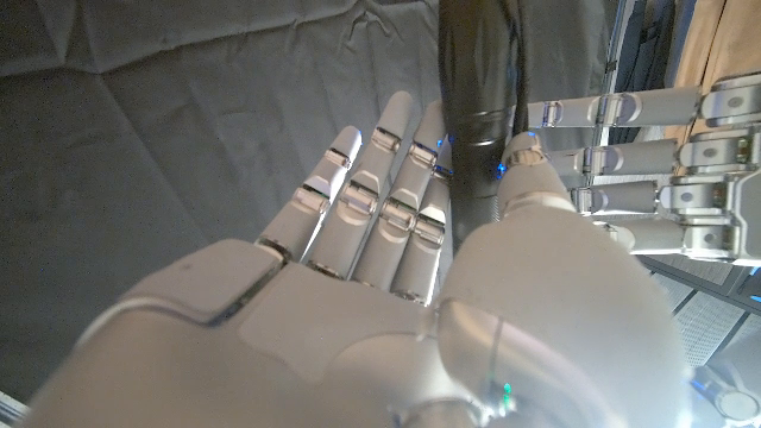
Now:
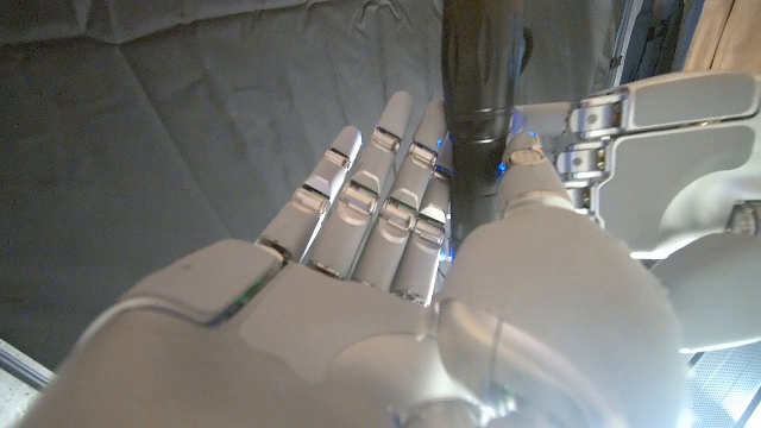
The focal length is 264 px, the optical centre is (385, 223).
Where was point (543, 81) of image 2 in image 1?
[539, 88]
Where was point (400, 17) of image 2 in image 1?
[389, 32]
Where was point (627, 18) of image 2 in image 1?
[620, 20]
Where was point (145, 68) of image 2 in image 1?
[128, 96]
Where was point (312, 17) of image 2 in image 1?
[299, 36]
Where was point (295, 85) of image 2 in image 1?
[284, 105]
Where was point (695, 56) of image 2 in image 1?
[689, 56]
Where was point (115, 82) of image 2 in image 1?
[97, 112]
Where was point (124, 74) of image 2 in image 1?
[106, 103]
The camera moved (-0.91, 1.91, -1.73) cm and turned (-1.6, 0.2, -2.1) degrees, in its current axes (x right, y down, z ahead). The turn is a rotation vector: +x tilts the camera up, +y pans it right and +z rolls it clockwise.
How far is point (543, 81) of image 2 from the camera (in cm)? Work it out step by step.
Match in image 1: (539, 88)
Lens distortion: small, but non-square pixels can throw off triangulation
Depth by eye ≈ 71.9 cm
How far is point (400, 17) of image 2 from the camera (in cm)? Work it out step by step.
Match in image 1: (389, 32)
Lens distortion: small, but non-square pixels can throw off triangulation
Depth by eye ≈ 49.9 cm
